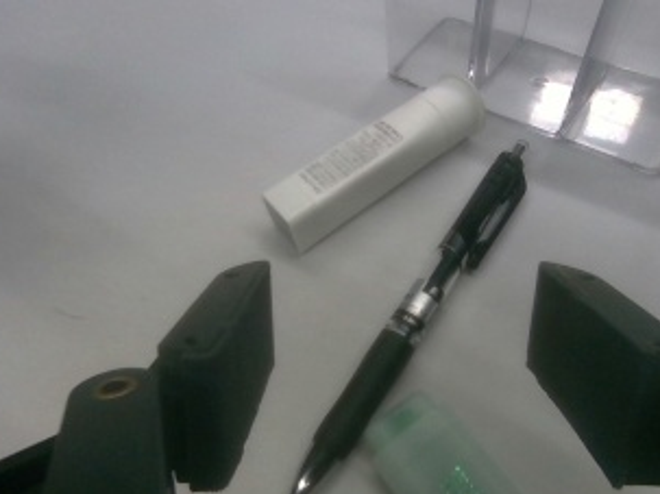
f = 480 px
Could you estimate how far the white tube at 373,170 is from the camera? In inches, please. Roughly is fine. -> 7 inches
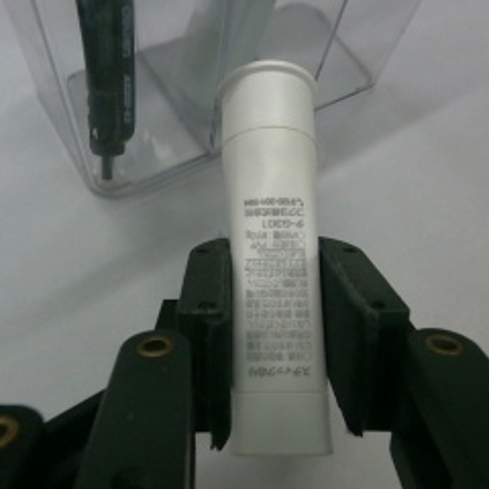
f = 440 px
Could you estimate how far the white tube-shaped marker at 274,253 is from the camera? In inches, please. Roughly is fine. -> 3 inches
